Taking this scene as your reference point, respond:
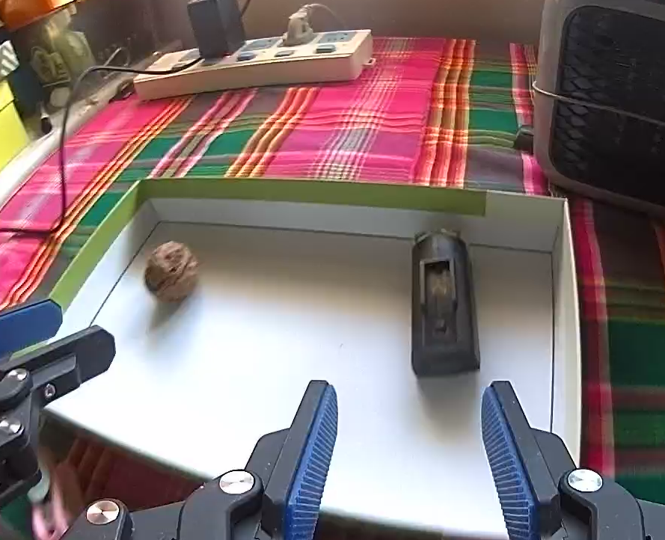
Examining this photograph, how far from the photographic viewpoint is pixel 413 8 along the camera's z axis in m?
0.475

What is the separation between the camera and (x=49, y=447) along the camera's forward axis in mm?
186

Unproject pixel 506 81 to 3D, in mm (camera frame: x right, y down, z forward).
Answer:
(143, -162, 349)

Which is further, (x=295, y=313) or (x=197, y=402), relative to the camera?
(x=295, y=313)

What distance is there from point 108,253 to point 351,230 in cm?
13.9

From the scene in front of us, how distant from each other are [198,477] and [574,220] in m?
0.218

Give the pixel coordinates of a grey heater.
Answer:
[645,91]

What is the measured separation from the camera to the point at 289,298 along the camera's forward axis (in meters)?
0.220

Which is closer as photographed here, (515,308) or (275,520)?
(275,520)

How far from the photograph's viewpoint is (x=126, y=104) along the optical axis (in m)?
0.465

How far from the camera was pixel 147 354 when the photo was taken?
0.213m

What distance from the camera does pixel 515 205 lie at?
0.637 feet

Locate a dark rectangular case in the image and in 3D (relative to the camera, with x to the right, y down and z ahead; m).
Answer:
[444, 310], at (0.043, 0.016, 0.174)

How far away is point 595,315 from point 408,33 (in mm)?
440

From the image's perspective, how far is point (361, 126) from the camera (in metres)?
0.320

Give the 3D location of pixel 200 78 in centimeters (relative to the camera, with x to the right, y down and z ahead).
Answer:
(-13.7, -18.9, 42.0)

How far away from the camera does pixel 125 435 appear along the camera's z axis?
184 mm

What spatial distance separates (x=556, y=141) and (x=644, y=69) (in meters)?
0.064

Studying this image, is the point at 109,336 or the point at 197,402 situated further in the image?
the point at 197,402
